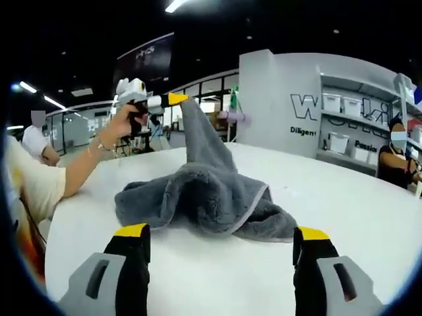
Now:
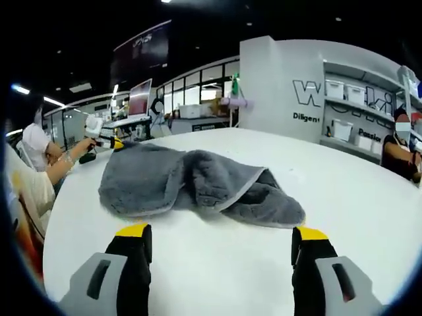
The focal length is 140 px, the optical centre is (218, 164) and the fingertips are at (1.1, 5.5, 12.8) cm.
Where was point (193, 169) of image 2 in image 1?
[193, 184]
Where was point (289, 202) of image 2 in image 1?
[286, 219]
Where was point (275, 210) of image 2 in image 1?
[273, 229]
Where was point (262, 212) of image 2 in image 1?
[262, 230]
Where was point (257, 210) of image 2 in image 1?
[258, 227]
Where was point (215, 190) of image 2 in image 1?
[215, 206]
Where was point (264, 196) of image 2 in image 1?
[264, 213]
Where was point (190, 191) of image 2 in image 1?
[190, 205]
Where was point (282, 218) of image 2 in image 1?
[280, 235]
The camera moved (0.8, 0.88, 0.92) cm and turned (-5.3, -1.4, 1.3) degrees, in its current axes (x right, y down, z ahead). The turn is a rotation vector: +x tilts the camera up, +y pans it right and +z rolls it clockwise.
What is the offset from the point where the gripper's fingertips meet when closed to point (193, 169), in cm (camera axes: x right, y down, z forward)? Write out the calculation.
In image 1: (193, 184)
Lens distortion: small
Without the rotation = (193, 184) rotated by (5.3, 1.4, -1.3) degrees = (197, 171)
Shift in x = 197 − 193 = 4 px, too small to triangulate
Estimated depth ≈ 22.8 cm
Right of the camera = (x − centre x) × depth / focal length = (193 − 218) × 22.8 / 140 = -4.1 cm
Down from the camera = (y − centre y) × depth / focal length = (169 − 164) × 22.8 / 140 = 0.8 cm
From the fingertips = (right, down, depth) − fingertips = (-4.1, 0.8, 22.8) − (1.1, 5.5, 12.8) = (-5.2, -4.7, 10.0) cm
Is that point where the fingertips would close? no
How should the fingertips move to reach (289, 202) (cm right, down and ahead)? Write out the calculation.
In image 1: (286, 219)
Lens distortion: too large to triangulate
Estimated depth ≈ 18.2 cm
Right of the camera ≈ 10.4 cm
Down from the camera ≈ 5.6 cm
From the fingertips = (right, down, depth) − fingertips = (10.4, 5.6, 18.2) − (1.1, 5.5, 12.8) = (9.3, 0.1, 5.4) cm
Is that point where the fingertips would close? no
